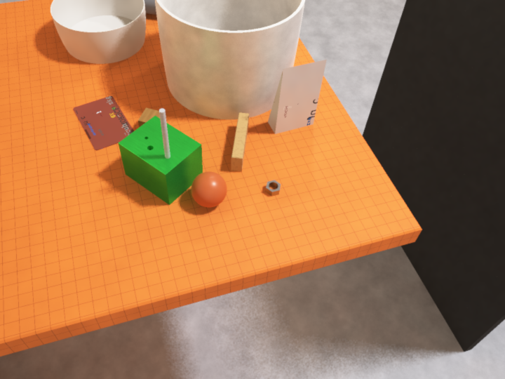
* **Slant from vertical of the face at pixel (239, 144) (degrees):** 90
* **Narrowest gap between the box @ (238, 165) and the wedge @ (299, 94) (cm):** 2.8
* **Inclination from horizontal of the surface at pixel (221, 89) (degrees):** 88
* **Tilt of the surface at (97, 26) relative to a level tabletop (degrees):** 0
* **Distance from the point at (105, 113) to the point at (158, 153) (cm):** 15.4
